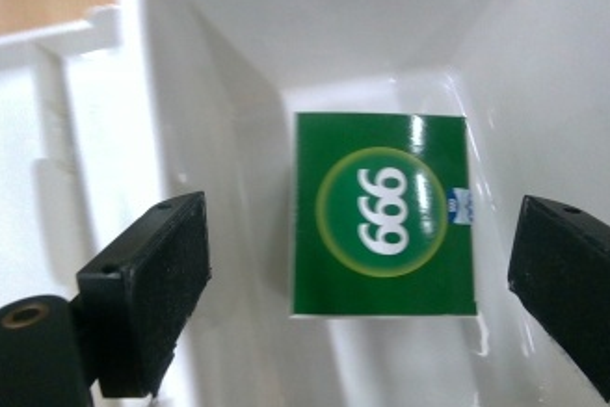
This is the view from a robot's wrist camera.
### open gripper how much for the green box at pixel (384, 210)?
About 7.4cm

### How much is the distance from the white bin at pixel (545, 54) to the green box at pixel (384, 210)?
About 11.3cm

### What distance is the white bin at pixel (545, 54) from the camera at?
About 19.3cm

